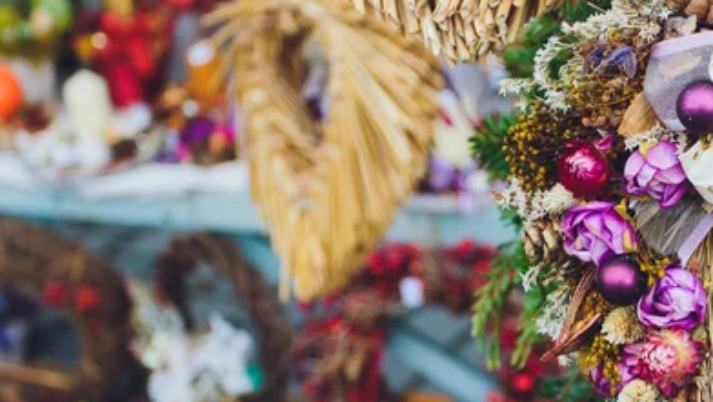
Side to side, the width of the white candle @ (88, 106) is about 0.05m.
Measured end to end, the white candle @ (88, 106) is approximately 0.08m.
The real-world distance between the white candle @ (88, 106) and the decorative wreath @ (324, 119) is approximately 0.40m.
